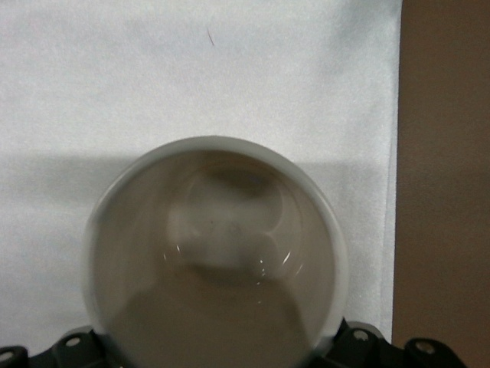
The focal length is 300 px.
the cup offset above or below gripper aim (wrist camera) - 0.010 metres up
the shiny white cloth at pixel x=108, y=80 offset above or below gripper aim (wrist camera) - 0.123 metres up
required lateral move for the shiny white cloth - left
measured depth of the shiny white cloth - 0.188 metres
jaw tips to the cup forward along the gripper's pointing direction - 0.011 metres
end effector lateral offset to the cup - 0.007 metres left
